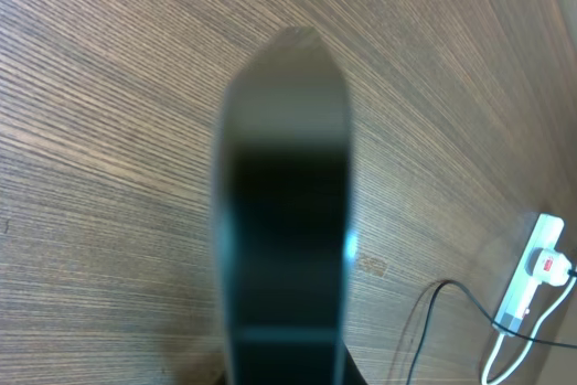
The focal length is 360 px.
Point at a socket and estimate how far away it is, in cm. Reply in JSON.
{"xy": [523, 285], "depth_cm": 56.2}
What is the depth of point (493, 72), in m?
0.391
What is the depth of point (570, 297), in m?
0.827
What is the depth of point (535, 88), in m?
0.461
